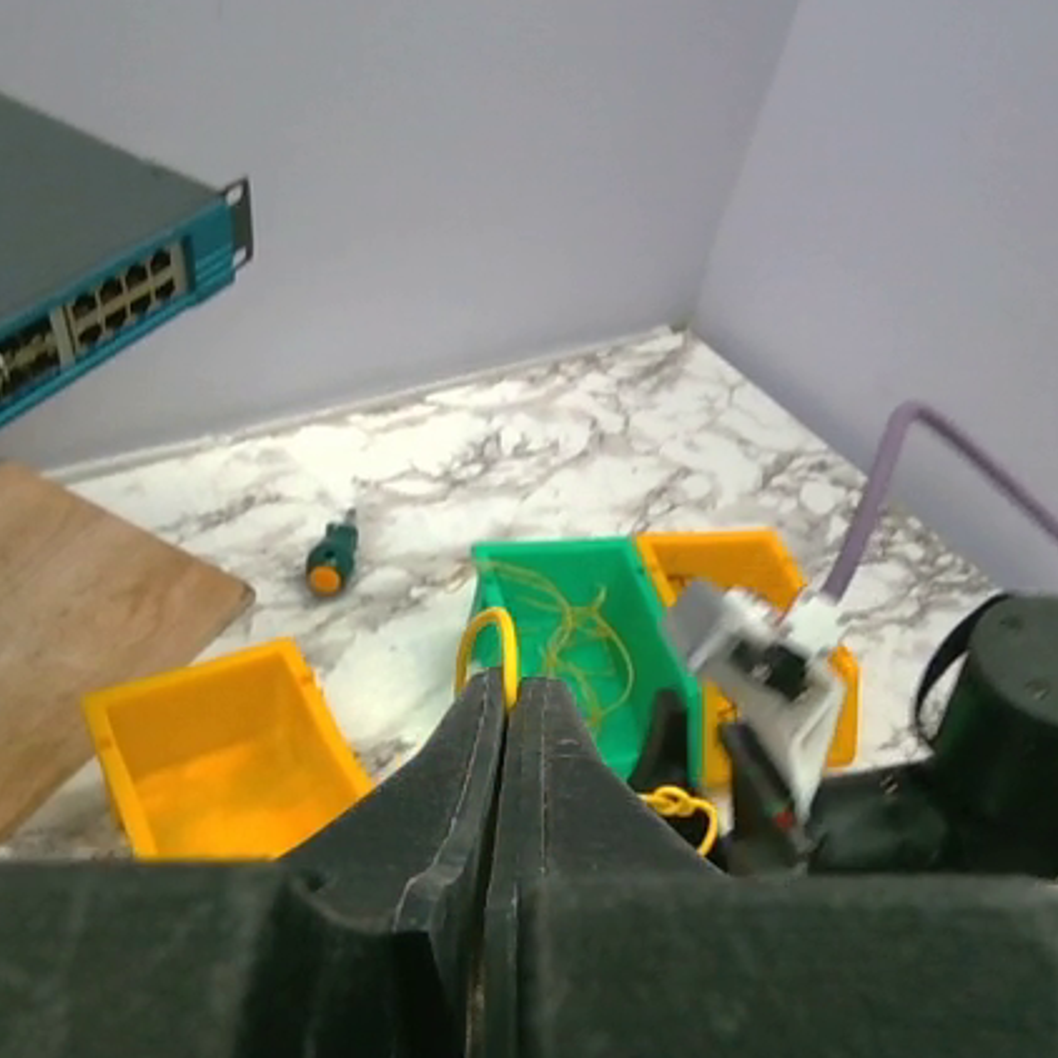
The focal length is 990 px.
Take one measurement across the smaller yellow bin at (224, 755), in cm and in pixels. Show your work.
Actual span ~ 11.7 cm
Opposite edges: (113, 797), (336, 728)
Span in pixels = sqrt((336 - 113)**2 + (797 - 728)**2) = 233 px
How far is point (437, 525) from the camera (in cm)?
79.4
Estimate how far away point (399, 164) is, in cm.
76.1
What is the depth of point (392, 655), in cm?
69.1
